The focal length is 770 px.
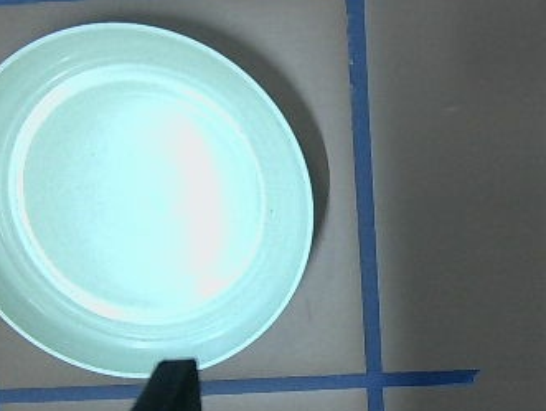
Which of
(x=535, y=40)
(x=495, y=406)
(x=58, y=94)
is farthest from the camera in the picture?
(x=495, y=406)

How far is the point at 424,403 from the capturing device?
0.467m

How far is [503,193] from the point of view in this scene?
423mm

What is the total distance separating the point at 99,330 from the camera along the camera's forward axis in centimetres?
46.6

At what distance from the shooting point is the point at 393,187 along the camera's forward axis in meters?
0.431

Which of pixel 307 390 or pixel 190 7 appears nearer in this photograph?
pixel 190 7

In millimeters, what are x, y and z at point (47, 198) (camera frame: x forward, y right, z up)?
(453, -125, 4)

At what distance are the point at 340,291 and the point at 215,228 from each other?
8.1cm

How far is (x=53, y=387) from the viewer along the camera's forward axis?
1.627 feet

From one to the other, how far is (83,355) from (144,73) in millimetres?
167

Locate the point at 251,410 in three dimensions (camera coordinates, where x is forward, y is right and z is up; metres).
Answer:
(0.484, -0.013, -0.126)

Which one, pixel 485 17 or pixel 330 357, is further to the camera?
pixel 330 357

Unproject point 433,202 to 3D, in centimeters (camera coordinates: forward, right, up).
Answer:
(43.0, 9.0, 0.2)

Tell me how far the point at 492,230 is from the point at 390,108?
0.092m

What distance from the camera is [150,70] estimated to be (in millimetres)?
421

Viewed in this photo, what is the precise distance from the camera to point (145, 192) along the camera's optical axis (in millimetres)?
446

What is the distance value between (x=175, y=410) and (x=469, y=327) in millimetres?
347

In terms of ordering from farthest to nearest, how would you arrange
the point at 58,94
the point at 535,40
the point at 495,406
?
1. the point at 495,406
2. the point at 58,94
3. the point at 535,40

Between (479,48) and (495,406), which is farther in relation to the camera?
(495,406)

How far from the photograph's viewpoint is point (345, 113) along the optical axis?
16.62 inches

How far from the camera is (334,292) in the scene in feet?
1.490

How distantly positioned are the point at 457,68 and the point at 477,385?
0.192 meters
